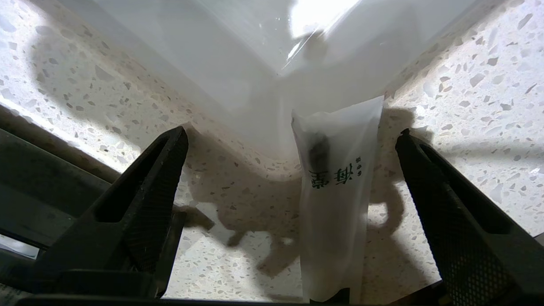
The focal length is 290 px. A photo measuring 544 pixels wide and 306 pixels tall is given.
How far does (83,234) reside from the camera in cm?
6.7

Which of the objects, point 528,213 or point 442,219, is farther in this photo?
point 528,213

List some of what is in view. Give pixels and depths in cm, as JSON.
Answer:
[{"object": "counter", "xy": [464, 80], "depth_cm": 11.4}]

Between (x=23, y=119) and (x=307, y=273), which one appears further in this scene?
(x=307, y=273)

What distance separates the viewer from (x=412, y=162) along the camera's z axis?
0.11m

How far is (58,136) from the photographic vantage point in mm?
131

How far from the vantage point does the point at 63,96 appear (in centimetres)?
12.0

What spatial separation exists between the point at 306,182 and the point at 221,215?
0.06 metres

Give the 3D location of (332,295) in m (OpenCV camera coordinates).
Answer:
(0.038, 0.089, 0.179)

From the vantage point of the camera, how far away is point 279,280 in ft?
0.61

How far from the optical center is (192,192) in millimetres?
148

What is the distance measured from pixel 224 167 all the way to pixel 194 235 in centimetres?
5.2

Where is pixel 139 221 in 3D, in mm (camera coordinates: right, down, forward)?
(-35, 18, 75)

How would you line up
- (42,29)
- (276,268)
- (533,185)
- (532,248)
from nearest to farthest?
(532,248)
(42,29)
(533,185)
(276,268)

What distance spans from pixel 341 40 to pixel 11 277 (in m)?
0.24

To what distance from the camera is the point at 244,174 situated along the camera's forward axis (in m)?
0.14

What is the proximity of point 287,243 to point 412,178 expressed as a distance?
86 mm

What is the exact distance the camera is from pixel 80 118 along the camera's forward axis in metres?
0.13
